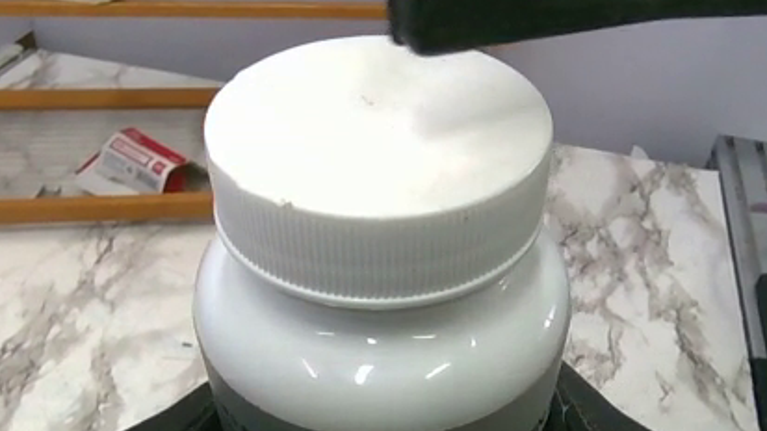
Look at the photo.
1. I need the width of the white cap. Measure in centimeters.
3.5
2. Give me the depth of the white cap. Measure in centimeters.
7.3
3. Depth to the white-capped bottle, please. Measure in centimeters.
7.3
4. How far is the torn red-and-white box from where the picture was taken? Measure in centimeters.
55.5
